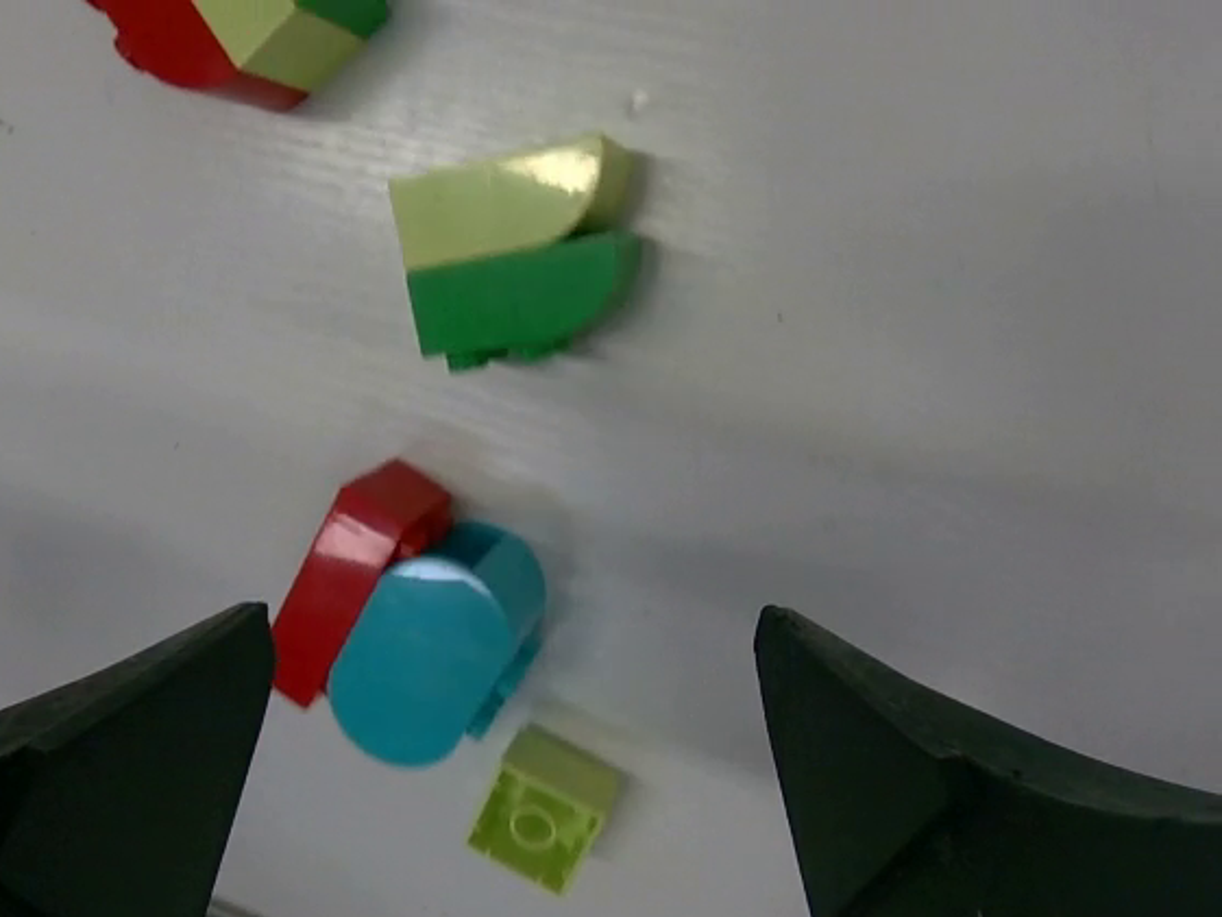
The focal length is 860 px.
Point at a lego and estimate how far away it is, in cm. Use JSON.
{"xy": [552, 800], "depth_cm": 22.9}
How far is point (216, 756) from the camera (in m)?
0.12
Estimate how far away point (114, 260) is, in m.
0.24
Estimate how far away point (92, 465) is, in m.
0.26
